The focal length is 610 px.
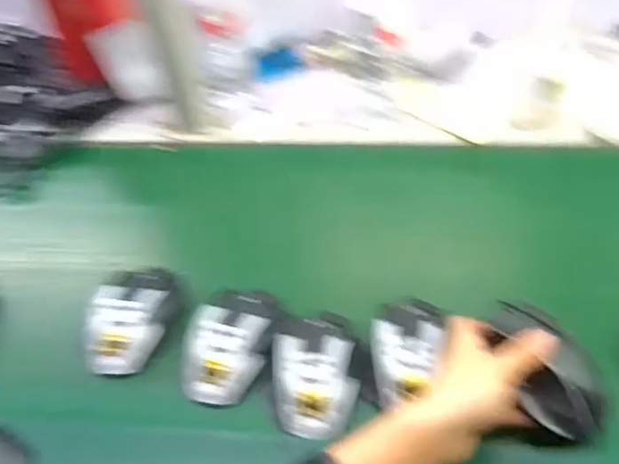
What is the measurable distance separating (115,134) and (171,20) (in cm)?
19.4

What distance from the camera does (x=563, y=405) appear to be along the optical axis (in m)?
0.441

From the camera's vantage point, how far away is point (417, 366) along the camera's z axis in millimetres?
487

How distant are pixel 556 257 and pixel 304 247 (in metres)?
0.394

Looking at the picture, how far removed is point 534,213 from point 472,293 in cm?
16.4

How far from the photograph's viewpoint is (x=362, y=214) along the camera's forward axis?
99.8 centimetres

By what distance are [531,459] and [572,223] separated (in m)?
0.497

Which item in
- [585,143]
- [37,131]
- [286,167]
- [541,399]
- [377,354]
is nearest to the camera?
[541,399]

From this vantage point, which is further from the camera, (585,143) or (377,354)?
(585,143)

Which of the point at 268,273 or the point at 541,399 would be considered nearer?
the point at 541,399

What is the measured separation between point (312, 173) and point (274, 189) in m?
0.065

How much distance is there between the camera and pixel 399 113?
0.762 m

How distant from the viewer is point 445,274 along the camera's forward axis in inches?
38.66

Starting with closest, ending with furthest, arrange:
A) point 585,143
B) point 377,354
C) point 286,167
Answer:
point 377,354 → point 585,143 → point 286,167

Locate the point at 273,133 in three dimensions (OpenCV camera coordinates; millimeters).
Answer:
(-46, -128, 794)

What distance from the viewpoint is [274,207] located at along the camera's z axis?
0.978 meters

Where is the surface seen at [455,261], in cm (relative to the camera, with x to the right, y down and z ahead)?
(23.4, 4.7, 97.3)

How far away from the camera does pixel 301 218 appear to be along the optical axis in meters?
0.995

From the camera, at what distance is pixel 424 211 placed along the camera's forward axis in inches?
38.38

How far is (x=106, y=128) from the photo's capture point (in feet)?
2.753

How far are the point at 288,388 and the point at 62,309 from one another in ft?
0.818

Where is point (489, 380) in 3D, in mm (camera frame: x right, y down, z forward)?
(125, 103, 418)

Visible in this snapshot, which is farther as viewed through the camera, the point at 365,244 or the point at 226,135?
the point at 365,244
